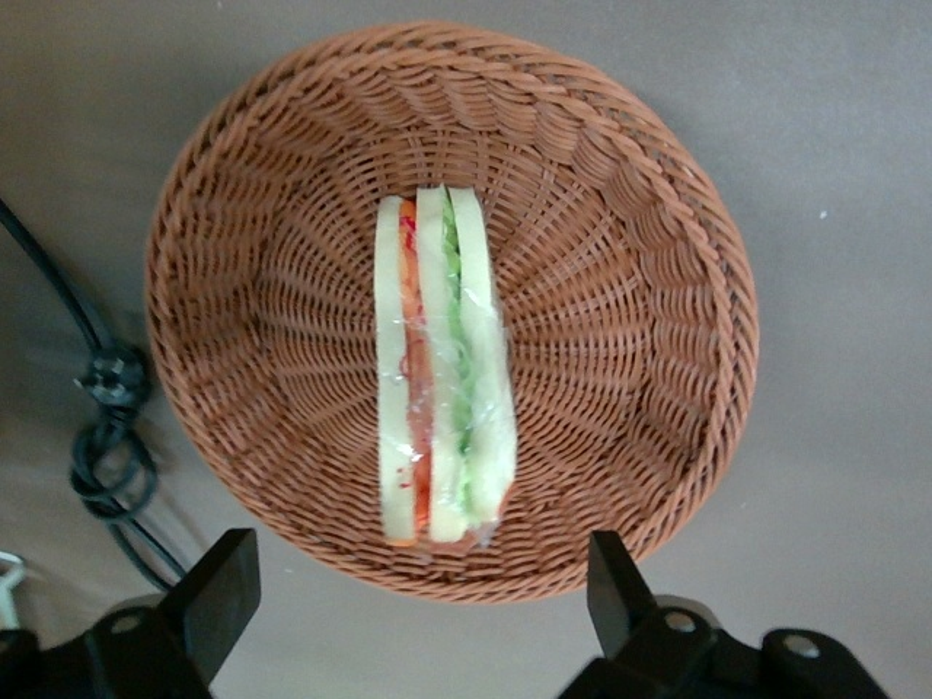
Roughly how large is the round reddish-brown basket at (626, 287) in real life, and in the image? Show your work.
Real size ≈ 27.9 cm
Edge pixels: (154, 218), (747, 407)
Size in pixels = √((747 − 154)² + (407 − 218)²) = 622 px
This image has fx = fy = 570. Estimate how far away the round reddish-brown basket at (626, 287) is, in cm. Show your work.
Distance from the camera = focal length × real size ÷ size in pixels = 570 × 27.9 ÷ 622 = 25.6 cm
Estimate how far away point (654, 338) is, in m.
0.283
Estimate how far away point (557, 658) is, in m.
0.413
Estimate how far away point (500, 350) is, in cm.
23.5
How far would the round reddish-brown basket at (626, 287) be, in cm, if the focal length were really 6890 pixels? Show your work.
Distance from the camera = focal length × real size ÷ size in pixels = 6890 × 27.9 ÷ 622 = 309.1 cm
